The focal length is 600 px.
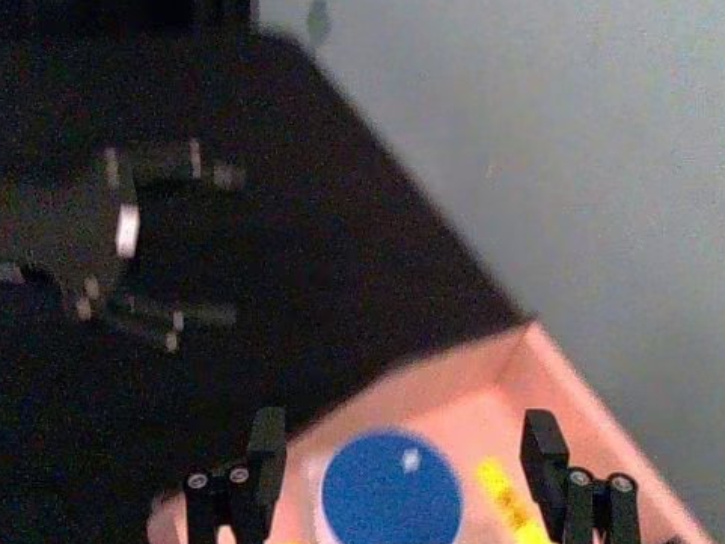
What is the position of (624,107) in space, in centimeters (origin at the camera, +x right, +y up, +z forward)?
(15.7, 9.9, 34.6)

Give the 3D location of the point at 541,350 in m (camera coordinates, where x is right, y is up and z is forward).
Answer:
(0.085, -0.037, 0.282)

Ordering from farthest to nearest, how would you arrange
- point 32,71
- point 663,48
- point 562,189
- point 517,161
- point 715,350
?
1. point 32,71
2. point 517,161
3. point 562,189
4. point 715,350
5. point 663,48

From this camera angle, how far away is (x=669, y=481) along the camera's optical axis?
1.284 feet

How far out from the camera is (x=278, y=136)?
59.7cm

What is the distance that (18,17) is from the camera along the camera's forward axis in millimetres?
717

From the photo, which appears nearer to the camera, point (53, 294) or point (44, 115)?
point (53, 294)

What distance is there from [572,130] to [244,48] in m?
0.459

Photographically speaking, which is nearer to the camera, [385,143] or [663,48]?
[663,48]

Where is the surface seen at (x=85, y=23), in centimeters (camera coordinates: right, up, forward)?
(-36.2, 32.5, 76.1)

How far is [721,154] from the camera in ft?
0.989

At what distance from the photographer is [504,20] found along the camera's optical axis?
16.43 inches

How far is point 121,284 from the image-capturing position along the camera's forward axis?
0.288 m

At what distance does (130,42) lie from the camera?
678mm

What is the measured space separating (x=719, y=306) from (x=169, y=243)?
387 millimetres

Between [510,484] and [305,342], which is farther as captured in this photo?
[305,342]

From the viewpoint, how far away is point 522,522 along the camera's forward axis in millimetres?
278

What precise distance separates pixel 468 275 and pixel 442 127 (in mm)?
133

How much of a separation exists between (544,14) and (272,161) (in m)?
0.287

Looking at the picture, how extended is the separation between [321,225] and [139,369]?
0.640 feet

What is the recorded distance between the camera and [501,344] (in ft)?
0.934

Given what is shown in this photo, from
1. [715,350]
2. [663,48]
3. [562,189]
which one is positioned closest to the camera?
[663,48]

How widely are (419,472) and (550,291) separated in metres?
0.284
